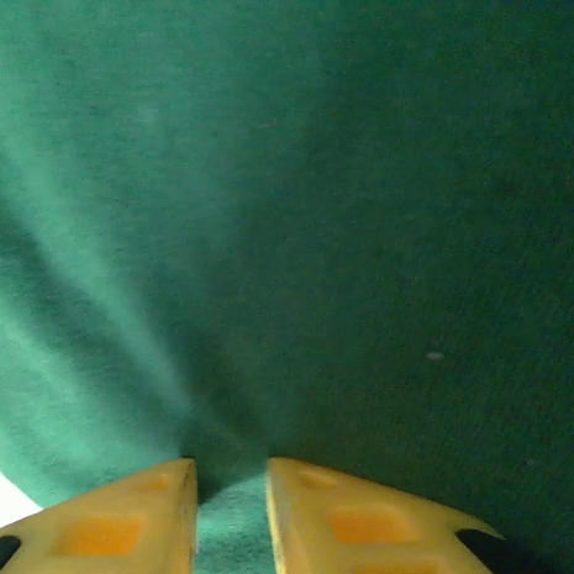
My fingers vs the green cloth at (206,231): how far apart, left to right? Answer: left 0.5 cm
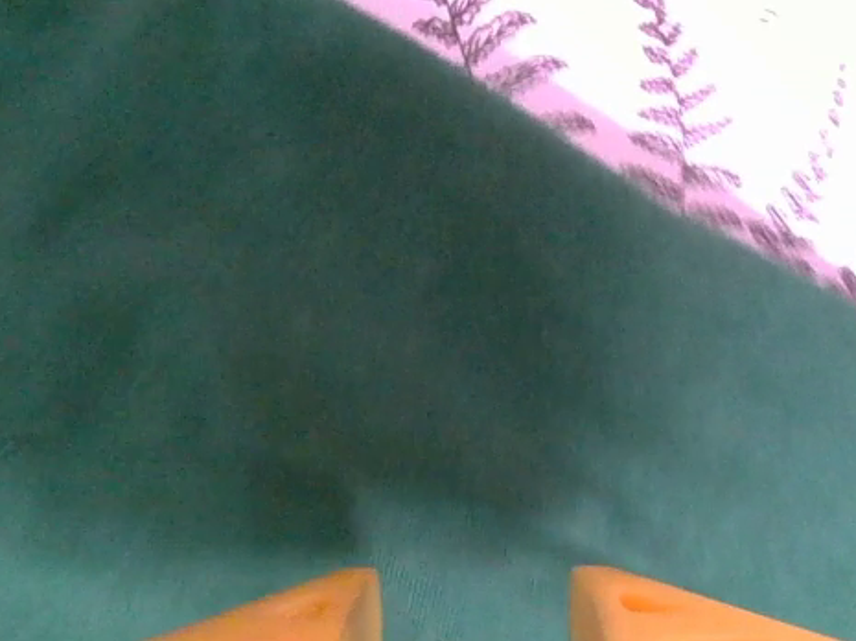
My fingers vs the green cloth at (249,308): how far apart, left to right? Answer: left 3.2 cm
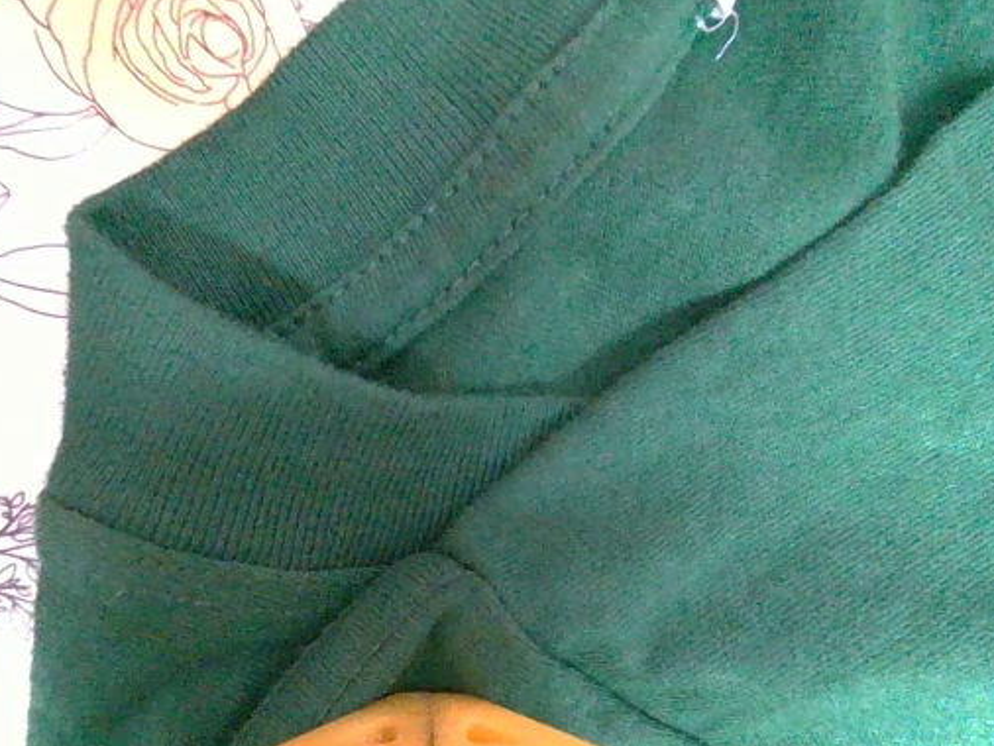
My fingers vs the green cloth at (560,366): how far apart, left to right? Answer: right 1.5 cm
